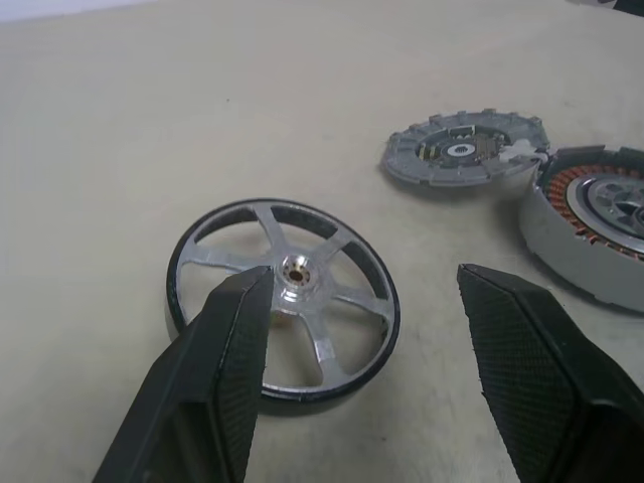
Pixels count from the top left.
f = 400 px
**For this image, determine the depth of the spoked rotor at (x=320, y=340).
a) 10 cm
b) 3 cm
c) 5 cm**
a

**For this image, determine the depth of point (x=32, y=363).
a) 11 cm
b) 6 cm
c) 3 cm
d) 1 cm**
a

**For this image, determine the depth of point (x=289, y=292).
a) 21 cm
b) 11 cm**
b

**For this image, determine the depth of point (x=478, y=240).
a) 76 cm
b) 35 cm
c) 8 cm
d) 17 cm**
d

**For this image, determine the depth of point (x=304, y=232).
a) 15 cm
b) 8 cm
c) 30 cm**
a

